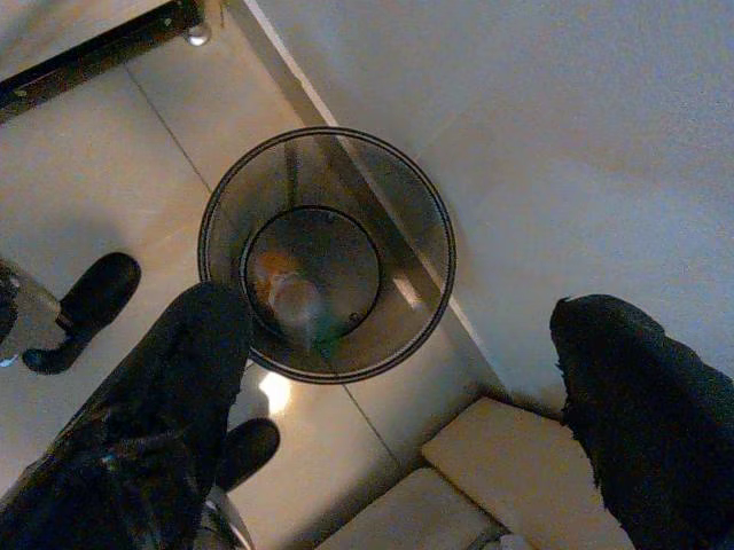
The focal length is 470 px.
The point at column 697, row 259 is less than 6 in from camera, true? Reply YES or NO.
NO.
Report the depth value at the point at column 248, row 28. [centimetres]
Approx. 63.9 cm.
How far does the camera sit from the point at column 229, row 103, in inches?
Approx. 26.2 in.
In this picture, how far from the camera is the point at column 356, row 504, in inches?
Approx. 25.6 in.
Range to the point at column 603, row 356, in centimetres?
Approx. 8.1 cm.
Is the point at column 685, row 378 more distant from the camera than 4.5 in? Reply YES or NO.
NO.
